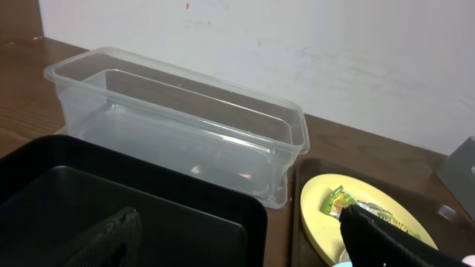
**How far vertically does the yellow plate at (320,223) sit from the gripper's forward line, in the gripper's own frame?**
Down 6.8 in

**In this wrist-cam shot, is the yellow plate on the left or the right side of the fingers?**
Right

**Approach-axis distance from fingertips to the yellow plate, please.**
6.4 in

